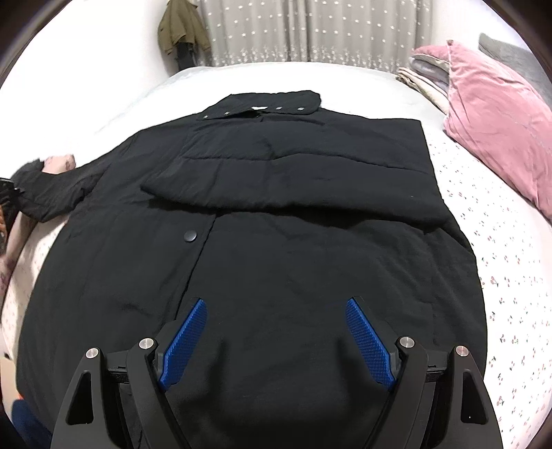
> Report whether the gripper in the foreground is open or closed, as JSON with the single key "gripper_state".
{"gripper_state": "open"}
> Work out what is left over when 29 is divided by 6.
A remainder of 5
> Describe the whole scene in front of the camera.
A large piece of dark, nearly black clothing is spread out on a bed covered with a white sheet that has a small speckled pattern. A pink pillow with a light pattern lies at the upper right near some folded fabric, and an olive-green cloth hangs at the top left. Two black gripper fingers with blue pads reach in from the bottom.
> By what amount is the spot at pixel (193, 123) deeper than the spot at pixel (422, 129)?
3.7 inches
> What's the 3D distance the spot at pixel (341, 91) to the large black padded coat at (269, 214)?
19.2 inches
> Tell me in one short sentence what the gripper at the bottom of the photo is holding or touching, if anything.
The gripper isn't holding anything between its fingers.
> Depth estimate for the large black padded coat at (269, 214), please.
8.2 inches
